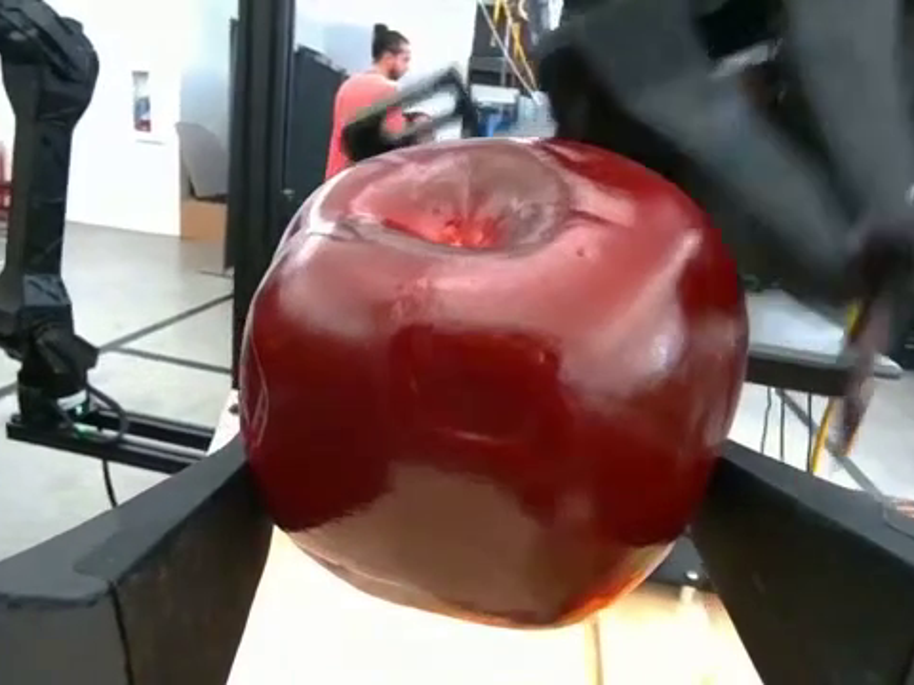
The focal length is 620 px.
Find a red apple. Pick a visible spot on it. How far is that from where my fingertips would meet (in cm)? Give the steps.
Where the fingertips would meet: at (488, 451), depth ≈ 10.9 cm
Red apple: at (494, 352), depth ≈ 7.0 cm
Forward = object depth - fingertip depth = 7.0 - 10.9 = -3.9 cm
Right of the fingertips ≈ -0.3 cm
Down from the fingertips ≈ -1.8 cm
Total distance = sqrt(forward^2 + right^2 + down^2) = sqrt((-3.9)^2 + (-0.3)^2 + (-1.8)^2) = 4.3 cm
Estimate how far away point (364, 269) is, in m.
0.077
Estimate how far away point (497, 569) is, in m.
0.081
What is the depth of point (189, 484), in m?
0.081
